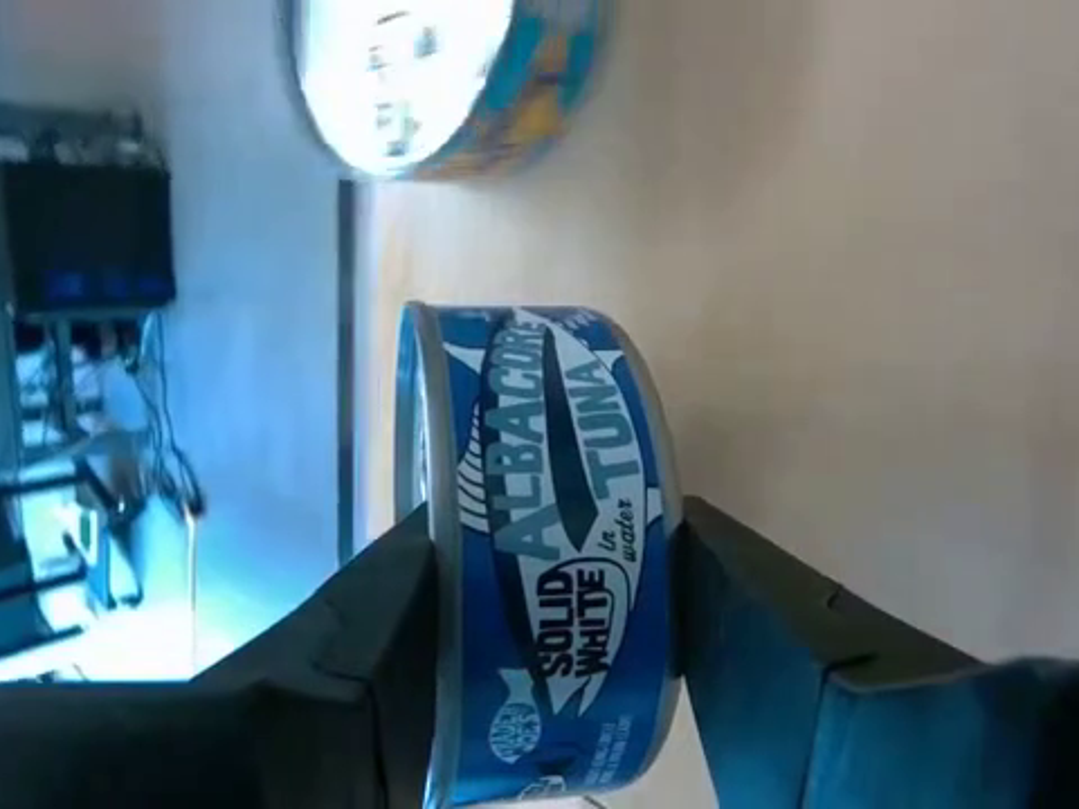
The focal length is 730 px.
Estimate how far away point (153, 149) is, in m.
2.362
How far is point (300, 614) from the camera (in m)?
0.069
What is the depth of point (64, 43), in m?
2.802
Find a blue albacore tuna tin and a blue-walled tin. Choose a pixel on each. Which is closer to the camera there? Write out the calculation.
Blue albacore tuna tin: pixel (533, 439), depth ≈ 9.2 cm
Blue-walled tin: pixel (443, 79), depth ≈ 15.5 cm
Depths: 9.2 < 15.5
Closer: blue albacore tuna tin
